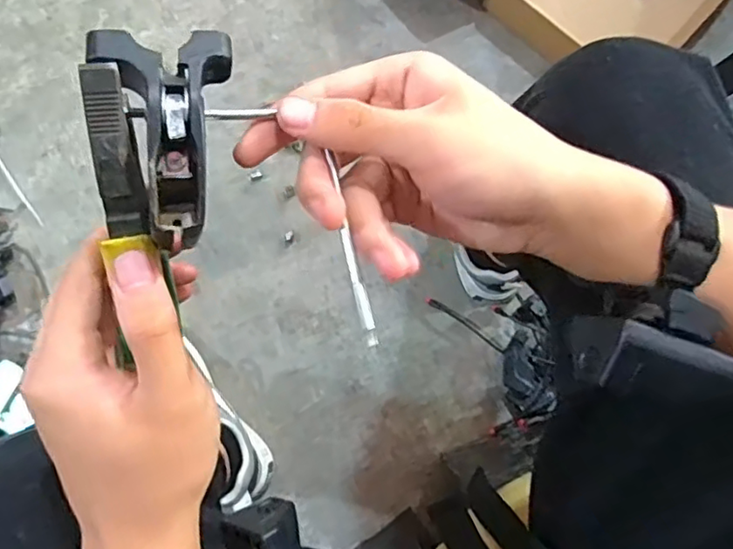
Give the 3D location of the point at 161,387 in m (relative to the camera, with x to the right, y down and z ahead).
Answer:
(-0.074, 0.039, 0.222)

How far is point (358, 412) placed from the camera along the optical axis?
84.2 centimetres

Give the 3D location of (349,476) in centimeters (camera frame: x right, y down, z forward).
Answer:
(-2.3, 26.2, 84.1)

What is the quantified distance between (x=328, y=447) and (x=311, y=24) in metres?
0.622

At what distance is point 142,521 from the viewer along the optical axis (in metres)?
0.242

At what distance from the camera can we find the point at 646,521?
39.7cm

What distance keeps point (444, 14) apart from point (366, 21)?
0.411 ft

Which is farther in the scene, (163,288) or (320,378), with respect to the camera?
(320,378)

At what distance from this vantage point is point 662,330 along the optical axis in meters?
0.246

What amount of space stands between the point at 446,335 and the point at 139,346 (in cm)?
67.0

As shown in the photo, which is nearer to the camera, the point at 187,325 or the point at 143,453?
the point at 143,453

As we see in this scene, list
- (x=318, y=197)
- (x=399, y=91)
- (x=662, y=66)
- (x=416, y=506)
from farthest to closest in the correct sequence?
(x=416, y=506), (x=662, y=66), (x=399, y=91), (x=318, y=197)

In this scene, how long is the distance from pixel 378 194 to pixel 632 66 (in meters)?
0.189

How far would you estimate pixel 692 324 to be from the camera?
0.249 meters

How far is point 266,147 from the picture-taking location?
0.715 ft

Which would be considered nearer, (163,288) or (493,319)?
(163,288)

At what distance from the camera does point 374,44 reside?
889 millimetres

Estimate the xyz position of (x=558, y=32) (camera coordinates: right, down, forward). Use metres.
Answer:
(0.279, -0.352, 0.823)

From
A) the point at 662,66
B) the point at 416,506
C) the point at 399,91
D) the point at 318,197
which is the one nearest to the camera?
the point at 318,197

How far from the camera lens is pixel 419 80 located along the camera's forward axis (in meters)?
0.226

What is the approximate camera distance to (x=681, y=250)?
25.3 cm

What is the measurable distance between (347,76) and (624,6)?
2.819 ft

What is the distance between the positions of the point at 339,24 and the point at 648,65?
2.175ft
